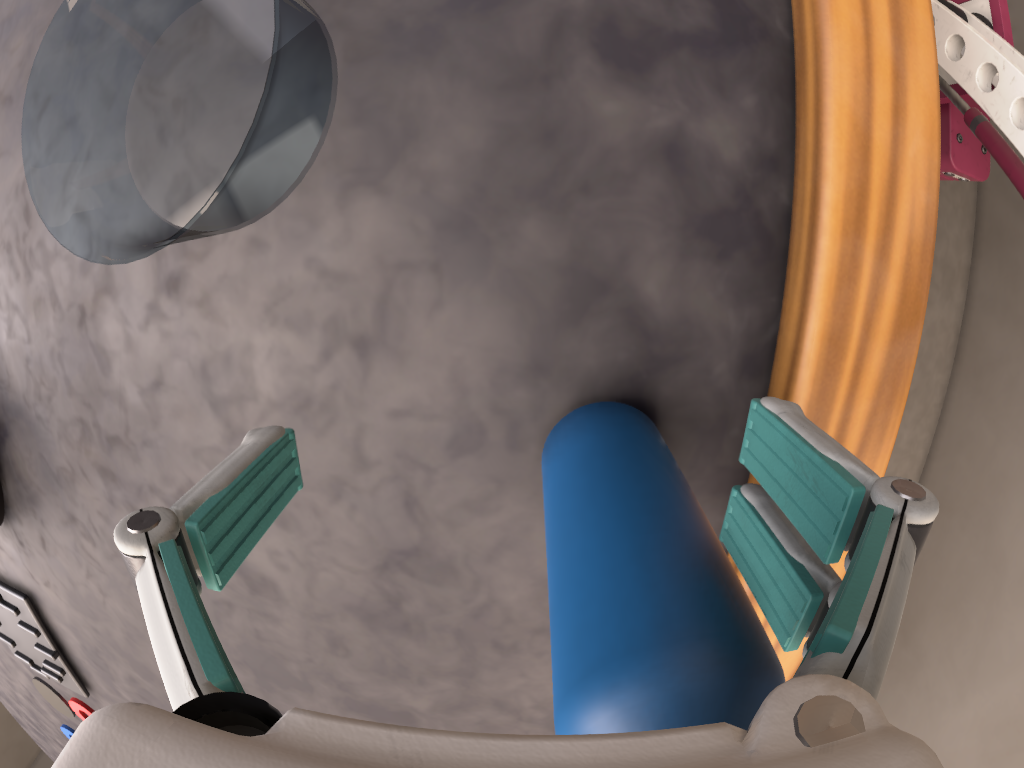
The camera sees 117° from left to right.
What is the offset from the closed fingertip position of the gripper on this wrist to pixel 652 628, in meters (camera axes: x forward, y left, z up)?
(-0.023, -0.032, -0.036)

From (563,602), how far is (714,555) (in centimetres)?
4.7

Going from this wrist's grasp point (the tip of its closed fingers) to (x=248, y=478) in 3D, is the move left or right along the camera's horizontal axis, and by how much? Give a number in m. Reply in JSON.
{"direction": "left", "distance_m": 0.061}

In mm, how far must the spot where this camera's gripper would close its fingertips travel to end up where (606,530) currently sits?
42

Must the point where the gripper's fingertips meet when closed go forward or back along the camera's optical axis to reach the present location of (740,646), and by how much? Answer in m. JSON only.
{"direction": "back", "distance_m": 0.031}

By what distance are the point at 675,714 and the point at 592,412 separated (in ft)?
0.514

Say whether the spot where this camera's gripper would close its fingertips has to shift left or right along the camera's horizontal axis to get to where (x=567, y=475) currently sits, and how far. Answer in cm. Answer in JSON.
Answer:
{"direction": "right", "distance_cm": 2.1}

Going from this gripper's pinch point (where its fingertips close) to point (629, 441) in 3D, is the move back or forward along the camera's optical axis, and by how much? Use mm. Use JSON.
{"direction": "forward", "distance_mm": 72}

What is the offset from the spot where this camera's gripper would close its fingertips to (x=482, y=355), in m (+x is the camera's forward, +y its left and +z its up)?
(0.113, 0.016, 0.036)

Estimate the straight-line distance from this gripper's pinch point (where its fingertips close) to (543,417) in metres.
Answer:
0.124

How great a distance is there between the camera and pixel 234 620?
12.41 inches

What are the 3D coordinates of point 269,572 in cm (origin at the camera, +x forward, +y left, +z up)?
(29.5, 16.4, -12.7)

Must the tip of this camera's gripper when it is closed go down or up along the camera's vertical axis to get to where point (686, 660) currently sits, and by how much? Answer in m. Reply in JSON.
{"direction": "down", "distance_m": 0.039}

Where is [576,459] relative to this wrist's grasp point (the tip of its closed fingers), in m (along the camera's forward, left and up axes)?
(0.072, -0.025, -0.008)

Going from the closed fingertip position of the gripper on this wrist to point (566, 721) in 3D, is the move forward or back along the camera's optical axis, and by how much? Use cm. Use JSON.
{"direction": "back", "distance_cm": 2.6}

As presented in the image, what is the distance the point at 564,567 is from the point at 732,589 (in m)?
0.053

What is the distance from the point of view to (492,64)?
0.642ft

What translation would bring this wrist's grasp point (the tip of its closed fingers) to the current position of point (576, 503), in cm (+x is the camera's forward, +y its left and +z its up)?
(4.5, -2.2, -2.0)

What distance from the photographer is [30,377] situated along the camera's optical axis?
0.254 meters

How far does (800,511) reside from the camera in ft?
0.302
